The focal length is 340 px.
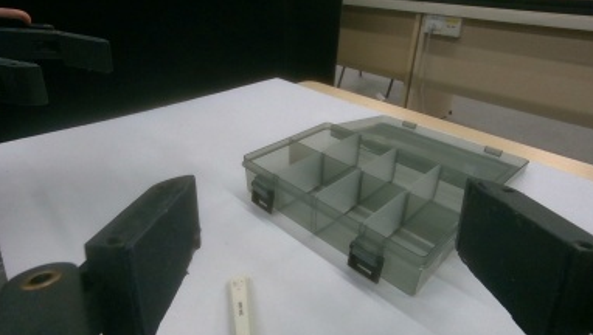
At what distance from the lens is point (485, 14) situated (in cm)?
138.4

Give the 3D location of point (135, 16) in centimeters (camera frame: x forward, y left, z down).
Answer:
(63.0, 30.0, -28.3)

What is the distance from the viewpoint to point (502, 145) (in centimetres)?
49.1

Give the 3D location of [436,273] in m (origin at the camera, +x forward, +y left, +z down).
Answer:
(0.260, -0.109, 0.082)

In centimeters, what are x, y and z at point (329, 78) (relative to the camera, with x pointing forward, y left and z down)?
(127.4, -12.6, -33.6)

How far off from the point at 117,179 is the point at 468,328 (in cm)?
36.0

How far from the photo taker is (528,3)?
1.262 meters

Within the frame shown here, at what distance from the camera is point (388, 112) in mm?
609

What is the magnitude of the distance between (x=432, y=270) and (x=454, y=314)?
31 millimetres

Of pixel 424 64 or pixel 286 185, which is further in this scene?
pixel 424 64

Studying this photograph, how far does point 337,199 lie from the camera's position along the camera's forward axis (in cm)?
30.1

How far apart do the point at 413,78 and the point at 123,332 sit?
1.874m

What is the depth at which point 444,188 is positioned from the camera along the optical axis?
1.070ft

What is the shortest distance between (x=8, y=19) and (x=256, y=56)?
66.9 centimetres

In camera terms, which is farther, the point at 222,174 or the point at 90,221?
the point at 222,174

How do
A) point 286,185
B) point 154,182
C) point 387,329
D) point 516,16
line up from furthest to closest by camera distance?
point 516,16 → point 154,182 → point 286,185 → point 387,329

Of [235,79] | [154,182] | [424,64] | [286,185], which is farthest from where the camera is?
[424,64]

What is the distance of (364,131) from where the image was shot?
0.462 metres

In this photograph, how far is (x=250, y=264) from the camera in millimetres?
266

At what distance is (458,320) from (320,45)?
3.431 feet

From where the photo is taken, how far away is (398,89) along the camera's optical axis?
8.873 ft

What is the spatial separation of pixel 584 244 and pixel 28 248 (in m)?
0.355

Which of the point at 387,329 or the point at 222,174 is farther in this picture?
the point at 222,174
